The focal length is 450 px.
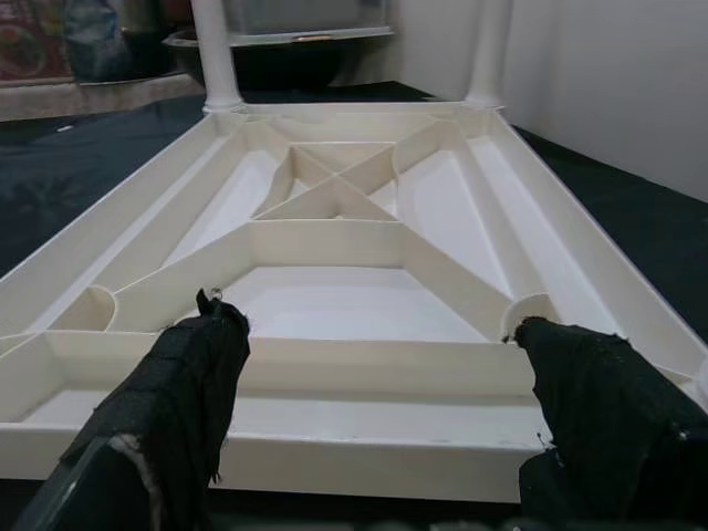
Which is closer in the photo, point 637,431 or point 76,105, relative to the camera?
point 637,431

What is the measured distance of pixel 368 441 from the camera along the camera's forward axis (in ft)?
0.408

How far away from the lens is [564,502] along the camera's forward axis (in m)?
0.078

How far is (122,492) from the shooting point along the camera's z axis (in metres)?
0.057

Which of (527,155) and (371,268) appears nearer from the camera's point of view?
(371,268)

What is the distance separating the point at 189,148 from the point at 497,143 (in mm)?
293

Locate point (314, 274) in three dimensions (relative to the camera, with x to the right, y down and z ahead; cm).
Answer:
(-2.4, 0.5, 25.6)

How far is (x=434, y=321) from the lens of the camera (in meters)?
0.219

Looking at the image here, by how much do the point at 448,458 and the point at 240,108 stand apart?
1.606 ft

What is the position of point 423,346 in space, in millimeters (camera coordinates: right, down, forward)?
(24, 29, 163)

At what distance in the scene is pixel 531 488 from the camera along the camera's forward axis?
8.7cm

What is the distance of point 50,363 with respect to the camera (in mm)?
175

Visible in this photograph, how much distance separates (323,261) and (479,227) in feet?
0.369

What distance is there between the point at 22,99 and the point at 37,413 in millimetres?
950

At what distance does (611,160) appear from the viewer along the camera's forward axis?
1.592 ft

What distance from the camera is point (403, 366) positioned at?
166 millimetres

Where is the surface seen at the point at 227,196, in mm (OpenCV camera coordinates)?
(-105, -57, 362)

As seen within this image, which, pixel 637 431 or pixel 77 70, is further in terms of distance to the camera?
pixel 77 70

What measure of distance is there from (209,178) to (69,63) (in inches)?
29.35

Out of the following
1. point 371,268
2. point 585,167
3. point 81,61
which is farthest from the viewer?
point 81,61

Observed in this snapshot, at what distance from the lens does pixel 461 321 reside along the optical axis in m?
0.212

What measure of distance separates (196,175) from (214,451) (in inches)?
12.37

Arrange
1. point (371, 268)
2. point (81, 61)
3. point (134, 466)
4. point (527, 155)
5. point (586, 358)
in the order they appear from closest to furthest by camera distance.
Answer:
point (134, 466), point (586, 358), point (371, 268), point (527, 155), point (81, 61)
